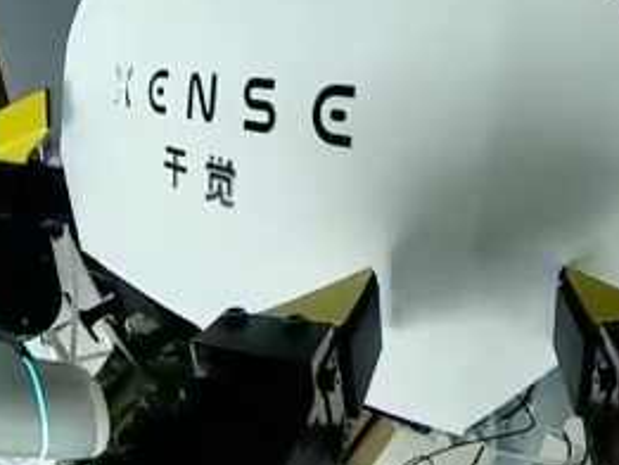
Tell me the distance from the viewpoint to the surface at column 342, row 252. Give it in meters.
That's 0.132 m.
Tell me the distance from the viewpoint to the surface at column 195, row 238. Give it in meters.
That's 0.173 m.
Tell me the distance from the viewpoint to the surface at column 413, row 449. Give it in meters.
That's 1.668 m.
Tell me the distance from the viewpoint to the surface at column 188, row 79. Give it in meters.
That's 0.156 m.
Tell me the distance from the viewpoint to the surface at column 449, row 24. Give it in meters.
That's 0.098 m.
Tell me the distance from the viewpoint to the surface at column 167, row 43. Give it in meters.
That's 0.162 m.
